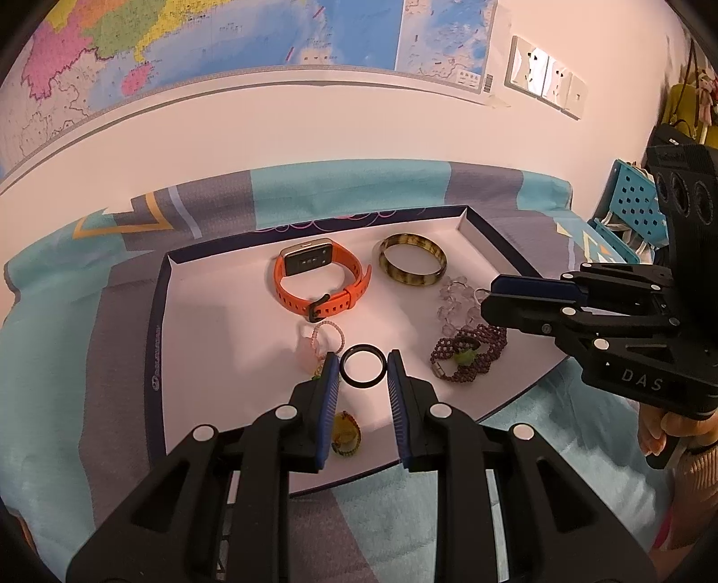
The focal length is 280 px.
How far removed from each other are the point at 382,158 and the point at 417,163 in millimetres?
47

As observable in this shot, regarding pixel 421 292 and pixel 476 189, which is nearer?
pixel 421 292

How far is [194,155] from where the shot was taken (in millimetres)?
226

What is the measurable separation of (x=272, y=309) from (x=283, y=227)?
69 millimetres

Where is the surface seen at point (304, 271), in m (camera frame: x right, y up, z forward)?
(-0.046, 0.014, 0.218)

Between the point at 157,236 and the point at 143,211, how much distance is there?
36 millimetres

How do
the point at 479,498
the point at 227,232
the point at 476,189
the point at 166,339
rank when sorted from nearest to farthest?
1. the point at 479,498
2. the point at 166,339
3. the point at 227,232
4. the point at 476,189

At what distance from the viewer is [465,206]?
0.896ft

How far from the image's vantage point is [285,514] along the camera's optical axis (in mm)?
46

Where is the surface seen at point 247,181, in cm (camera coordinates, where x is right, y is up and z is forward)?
(-11.9, 11.2, 25.5)

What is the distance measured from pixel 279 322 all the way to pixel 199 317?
2.43 inches

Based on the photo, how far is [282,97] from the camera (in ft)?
0.726

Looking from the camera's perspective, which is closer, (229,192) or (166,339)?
(166,339)

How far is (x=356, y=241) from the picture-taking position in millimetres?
246

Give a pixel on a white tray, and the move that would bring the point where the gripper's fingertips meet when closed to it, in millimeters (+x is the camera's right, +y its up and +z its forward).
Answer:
(216, 314), offset (-104, 17, 49)

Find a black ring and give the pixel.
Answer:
(362, 371)

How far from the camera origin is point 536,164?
1.305 ft

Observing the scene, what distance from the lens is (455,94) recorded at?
273 mm

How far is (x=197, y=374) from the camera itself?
5.73 inches
